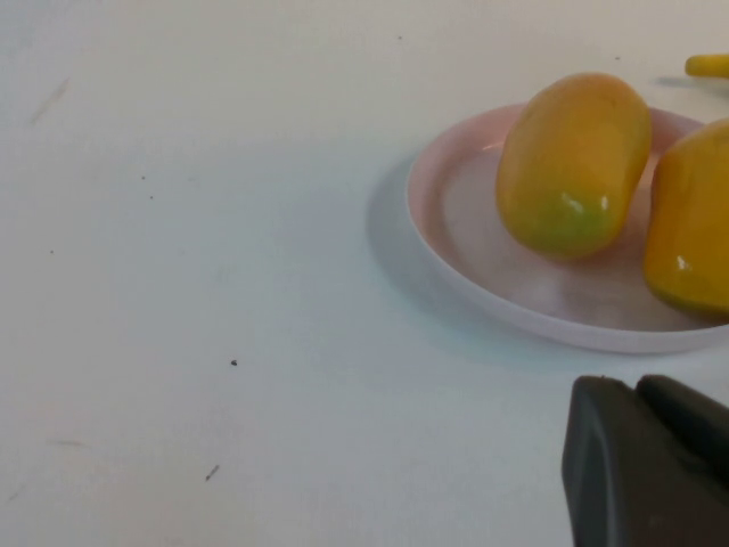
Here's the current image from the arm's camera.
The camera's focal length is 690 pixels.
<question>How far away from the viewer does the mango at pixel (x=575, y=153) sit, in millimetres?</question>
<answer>around 286 mm</answer>
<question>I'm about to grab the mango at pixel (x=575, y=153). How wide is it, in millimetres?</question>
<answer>around 63 mm</answer>
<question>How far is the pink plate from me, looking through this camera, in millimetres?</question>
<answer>around 306 mm</answer>
